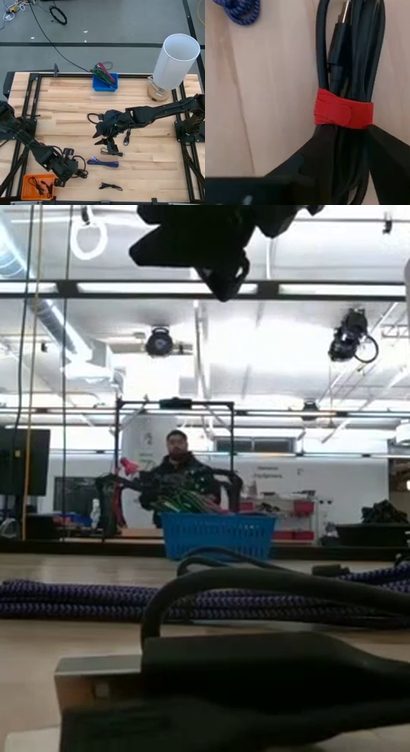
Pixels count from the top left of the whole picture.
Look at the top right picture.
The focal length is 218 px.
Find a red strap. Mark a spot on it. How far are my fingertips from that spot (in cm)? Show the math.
Where the fingertips would meet: pixel (351, 135), depth ~ 11.0 cm
Red strap: pixel (343, 112), depth ~ 10.6 cm
Forward = object depth - fingertip depth = 10.6 - 11.0 = -0.4 cm
Right of the fingertips ~ -0.4 cm
Down from the fingertips ~ -1.2 cm
Total distance = sqrt(forward**2 + right**2 + down**2) = sqrt((-0.4)**2 + (-0.4)**2 + (-1.2)**2) = 1.3 cm
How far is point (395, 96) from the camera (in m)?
0.135
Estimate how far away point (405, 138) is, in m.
0.135
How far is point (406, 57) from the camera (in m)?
0.136
